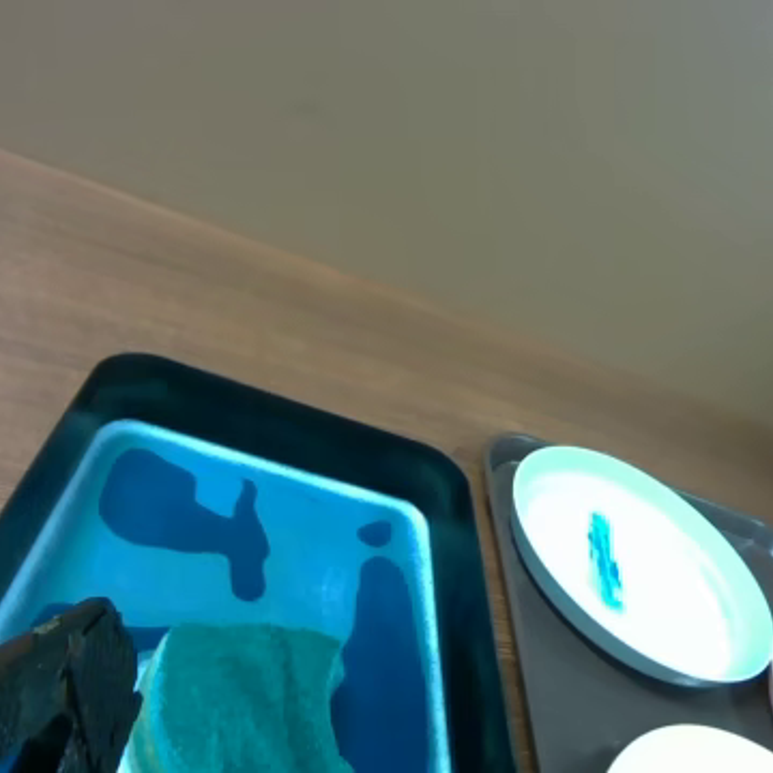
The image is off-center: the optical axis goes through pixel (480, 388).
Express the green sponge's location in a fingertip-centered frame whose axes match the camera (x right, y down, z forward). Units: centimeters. (-7.7, 6.3, 13.4)
